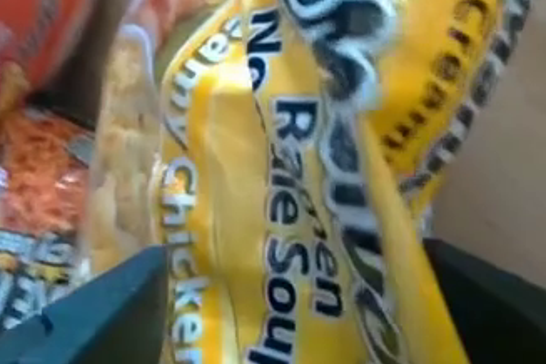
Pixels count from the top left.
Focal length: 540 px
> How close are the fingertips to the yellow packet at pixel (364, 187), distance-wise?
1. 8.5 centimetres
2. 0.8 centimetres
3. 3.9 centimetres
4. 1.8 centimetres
3.
